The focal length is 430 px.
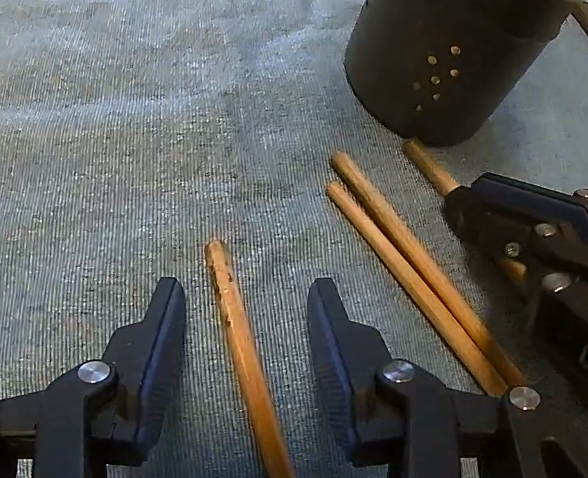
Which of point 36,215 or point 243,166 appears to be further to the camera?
point 243,166

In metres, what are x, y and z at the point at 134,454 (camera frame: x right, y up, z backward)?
(-0.028, -0.041, -0.067)

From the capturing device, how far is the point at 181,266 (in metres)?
0.134

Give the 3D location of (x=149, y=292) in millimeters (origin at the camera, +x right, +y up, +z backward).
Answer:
(-45, -18, -128)

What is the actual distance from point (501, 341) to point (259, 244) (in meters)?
0.100

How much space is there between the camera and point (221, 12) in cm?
18.7

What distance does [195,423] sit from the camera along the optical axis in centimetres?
11.6

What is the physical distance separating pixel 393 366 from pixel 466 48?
0.354ft

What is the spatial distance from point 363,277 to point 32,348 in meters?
0.111

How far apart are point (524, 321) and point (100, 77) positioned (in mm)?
202

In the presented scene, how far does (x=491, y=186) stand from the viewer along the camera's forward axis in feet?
0.487

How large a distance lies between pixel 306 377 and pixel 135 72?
5.41 inches

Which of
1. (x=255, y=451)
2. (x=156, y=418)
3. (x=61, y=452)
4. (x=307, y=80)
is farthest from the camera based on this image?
(x=307, y=80)

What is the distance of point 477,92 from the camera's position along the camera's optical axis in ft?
0.484

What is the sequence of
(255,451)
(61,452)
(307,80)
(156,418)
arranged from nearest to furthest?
(61,452)
(156,418)
(255,451)
(307,80)

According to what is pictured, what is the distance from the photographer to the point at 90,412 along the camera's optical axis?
2.70 inches

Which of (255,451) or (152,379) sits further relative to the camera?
(255,451)

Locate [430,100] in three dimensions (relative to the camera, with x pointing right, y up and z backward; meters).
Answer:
(0.055, 0.052, -0.155)

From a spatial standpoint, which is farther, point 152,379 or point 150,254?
point 150,254

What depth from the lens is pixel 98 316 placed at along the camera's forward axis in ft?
0.397

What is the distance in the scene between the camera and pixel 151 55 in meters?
0.166

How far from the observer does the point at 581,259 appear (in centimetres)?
9.8

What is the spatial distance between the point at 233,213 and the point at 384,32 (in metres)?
0.089
